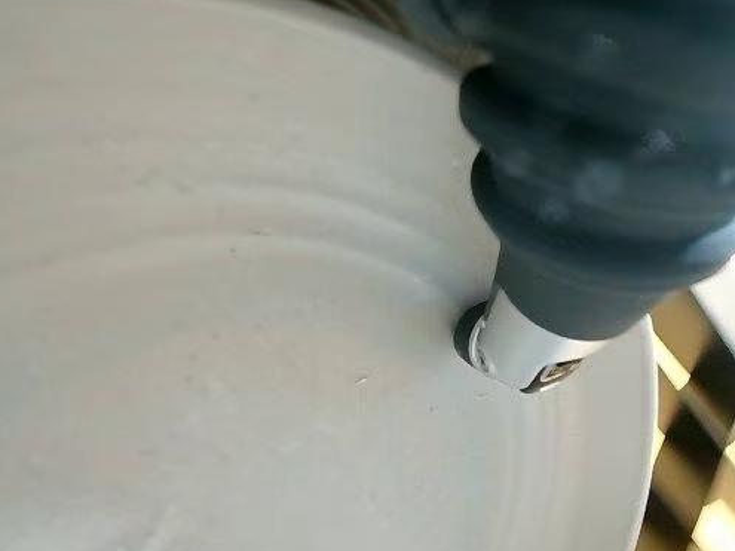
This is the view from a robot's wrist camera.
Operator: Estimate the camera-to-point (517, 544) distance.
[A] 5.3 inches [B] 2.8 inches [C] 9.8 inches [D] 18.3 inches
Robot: [A] 5.3 inches
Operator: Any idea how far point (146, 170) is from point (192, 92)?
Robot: 0.7 inches.
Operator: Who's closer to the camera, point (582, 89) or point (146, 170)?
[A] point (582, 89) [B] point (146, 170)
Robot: [A] point (582, 89)
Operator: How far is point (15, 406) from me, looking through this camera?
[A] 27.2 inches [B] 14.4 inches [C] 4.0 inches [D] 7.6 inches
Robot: [C] 4.0 inches
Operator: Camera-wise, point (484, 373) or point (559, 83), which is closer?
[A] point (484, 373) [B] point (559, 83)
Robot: [B] point (559, 83)
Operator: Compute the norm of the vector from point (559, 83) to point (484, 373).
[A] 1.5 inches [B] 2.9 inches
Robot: [B] 2.9 inches
